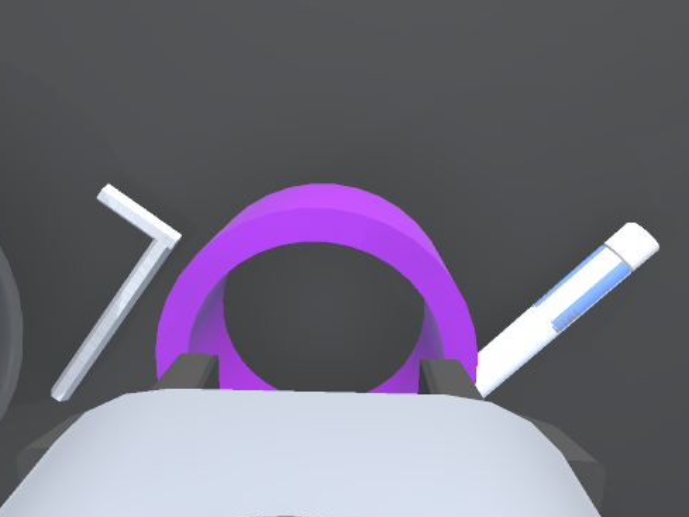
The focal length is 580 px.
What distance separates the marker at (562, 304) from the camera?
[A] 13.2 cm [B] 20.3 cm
B
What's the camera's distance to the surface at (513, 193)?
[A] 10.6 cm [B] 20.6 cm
B
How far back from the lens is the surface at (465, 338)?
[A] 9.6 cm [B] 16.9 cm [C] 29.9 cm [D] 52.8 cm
B
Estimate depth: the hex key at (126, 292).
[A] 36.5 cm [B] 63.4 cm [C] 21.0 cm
C
